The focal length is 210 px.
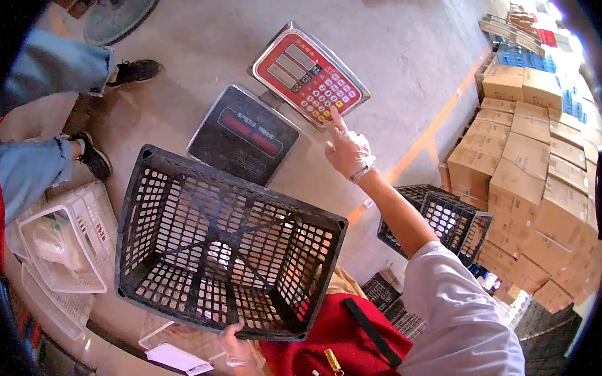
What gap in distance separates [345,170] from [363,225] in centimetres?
85.5

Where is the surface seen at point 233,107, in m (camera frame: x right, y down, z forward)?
(-0.227, -0.271, 0.627)

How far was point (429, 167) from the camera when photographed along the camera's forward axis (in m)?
1.285

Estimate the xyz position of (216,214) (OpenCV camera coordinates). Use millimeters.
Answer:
(-274, 84, 619)

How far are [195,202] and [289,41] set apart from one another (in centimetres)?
52.9

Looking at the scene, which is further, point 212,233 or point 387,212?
point 212,233

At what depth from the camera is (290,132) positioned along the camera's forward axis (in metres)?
0.719

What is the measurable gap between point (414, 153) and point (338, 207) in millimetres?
634

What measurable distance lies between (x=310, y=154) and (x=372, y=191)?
0.537 m

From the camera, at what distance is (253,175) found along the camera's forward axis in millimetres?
731

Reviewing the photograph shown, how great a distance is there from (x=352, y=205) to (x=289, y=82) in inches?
33.27

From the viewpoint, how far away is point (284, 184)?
2.963 feet

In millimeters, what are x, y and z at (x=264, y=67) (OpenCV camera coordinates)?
(-77, -259, 378)

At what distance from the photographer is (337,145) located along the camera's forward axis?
42.4 centimetres

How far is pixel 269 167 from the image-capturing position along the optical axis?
2.445ft

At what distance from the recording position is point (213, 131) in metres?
0.639

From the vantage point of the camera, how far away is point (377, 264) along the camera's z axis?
4.452ft

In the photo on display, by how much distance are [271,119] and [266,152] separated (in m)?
0.121

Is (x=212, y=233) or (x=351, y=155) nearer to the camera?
(x=351, y=155)

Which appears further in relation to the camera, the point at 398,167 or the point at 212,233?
the point at 398,167

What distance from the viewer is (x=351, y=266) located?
128.3 cm

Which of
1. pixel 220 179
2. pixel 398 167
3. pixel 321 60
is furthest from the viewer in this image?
pixel 398 167

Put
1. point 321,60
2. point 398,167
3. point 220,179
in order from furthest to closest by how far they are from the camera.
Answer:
point 398,167
point 220,179
point 321,60
